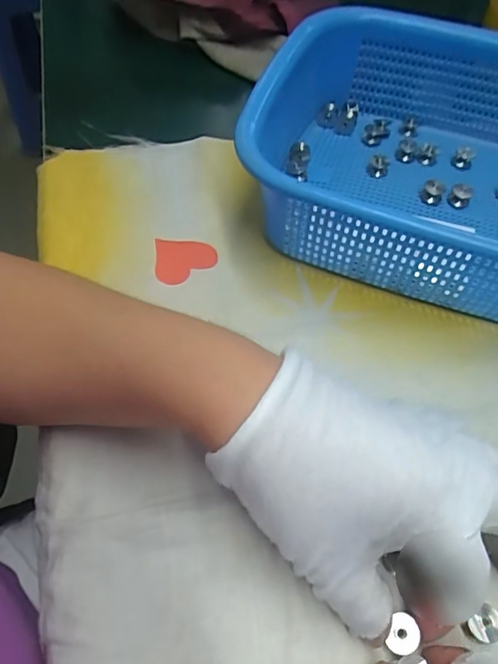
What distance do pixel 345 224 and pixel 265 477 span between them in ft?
0.49

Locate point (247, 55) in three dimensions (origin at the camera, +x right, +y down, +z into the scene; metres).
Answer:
(-0.001, -0.243, 0.446)

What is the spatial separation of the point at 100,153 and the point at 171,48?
16.4 centimetres

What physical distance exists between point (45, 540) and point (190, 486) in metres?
0.07

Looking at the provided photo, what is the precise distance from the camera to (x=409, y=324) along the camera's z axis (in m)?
0.29

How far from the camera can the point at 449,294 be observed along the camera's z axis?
0.28m

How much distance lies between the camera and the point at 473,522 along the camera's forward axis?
0.564ft

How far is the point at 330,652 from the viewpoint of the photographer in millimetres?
199

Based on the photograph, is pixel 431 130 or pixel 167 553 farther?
pixel 431 130

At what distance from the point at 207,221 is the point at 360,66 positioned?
0.551 feet

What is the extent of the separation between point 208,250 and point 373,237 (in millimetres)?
109

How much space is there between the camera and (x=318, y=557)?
0.18m

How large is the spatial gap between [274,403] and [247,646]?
0.348 ft

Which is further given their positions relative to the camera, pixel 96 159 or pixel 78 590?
pixel 96 159

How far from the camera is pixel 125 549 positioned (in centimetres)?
21.5

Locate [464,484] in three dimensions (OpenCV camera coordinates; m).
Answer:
(0.079, 0.056, 0.177)

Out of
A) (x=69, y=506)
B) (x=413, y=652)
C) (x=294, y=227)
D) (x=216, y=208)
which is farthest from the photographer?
(x=216, y=208)

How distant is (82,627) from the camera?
7.85 inches

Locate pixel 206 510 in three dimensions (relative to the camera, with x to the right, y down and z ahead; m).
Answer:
(-0.019, 0.082, 0.227)

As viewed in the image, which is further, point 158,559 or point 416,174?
point 416,174

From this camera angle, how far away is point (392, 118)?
0.39m

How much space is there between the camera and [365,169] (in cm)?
35.4

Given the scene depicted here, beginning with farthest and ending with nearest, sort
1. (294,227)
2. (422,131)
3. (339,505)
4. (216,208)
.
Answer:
(422,131) → (216,208) → (294,227) → (339,505)
